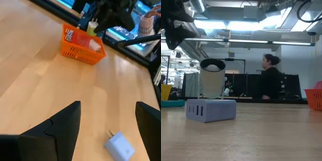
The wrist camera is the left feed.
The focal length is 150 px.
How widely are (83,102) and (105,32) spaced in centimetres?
43.5

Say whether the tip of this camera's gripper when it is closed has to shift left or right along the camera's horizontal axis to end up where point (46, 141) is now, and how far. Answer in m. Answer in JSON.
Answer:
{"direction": "left", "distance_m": 0.033}

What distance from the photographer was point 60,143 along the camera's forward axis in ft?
0.218

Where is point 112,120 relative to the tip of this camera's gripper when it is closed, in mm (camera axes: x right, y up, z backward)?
(69, -89, -283)

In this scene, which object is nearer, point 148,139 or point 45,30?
point 148,139

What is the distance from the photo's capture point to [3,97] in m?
0.303

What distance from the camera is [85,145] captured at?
1.013ft

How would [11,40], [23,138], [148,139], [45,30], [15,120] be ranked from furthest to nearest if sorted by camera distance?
[45,30] > [11,40] > [15,120] > [148,139] > [23,138]

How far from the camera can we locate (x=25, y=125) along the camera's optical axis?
0.284 m

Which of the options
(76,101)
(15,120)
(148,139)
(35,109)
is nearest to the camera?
(148,139)

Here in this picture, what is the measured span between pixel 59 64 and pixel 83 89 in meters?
0.105

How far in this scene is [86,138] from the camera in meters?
0.320

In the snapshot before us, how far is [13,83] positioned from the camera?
334 millimetres

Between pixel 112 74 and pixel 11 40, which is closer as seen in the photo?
pixel 11 40

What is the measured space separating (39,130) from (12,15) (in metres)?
0.540

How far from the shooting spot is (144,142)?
86 mm

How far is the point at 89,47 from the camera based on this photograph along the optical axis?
20.35 inches

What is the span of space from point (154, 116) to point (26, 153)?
0.210 feet

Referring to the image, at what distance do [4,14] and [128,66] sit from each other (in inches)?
20.26

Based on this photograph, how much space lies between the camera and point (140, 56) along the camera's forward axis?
0.738 meters

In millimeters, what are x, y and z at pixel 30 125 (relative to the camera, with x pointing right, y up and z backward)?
(-96, -87, -288)

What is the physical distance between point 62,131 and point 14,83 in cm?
30.1

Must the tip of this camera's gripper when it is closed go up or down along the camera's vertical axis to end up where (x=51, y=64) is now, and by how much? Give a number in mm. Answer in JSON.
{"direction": "up", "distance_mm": 66}

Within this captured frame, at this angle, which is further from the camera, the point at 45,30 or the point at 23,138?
the point at 45,30

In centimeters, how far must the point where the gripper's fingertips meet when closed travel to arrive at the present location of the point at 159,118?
4.3

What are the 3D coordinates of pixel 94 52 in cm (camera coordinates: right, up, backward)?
(4.9, 9.0, -47.4)

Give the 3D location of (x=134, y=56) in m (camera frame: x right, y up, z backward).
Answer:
(0.277, 0.124, -0.712)
